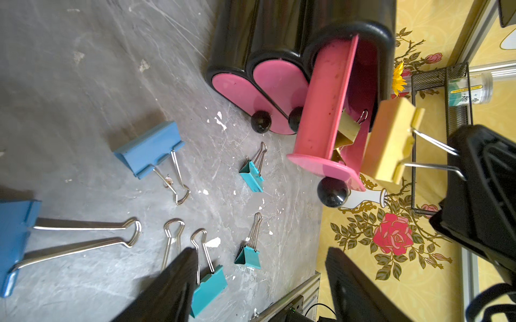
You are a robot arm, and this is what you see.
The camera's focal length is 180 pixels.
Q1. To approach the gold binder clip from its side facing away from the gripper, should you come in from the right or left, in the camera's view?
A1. Right

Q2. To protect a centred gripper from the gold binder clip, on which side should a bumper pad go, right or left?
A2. Right

